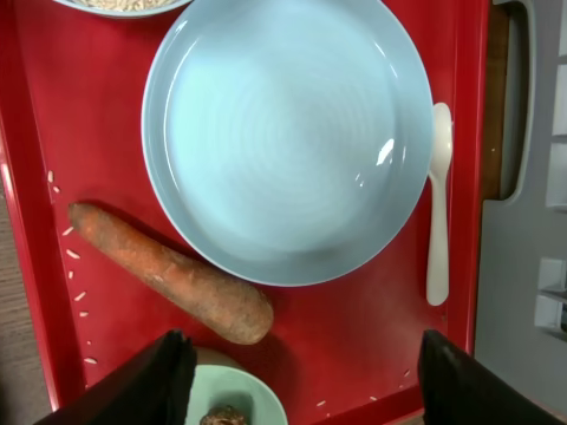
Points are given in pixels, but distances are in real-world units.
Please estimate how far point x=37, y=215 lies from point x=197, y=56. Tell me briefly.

Roughly 117 mm.

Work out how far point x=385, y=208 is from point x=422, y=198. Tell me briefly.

roughly 44 mm

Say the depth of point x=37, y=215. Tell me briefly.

Maybe 199 mm.

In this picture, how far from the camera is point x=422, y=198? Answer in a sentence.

The depth is 287 mm.

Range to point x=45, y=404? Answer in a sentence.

It's 225 mm away.

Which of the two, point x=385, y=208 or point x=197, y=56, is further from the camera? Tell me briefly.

Point x=385, y=208, by depth.

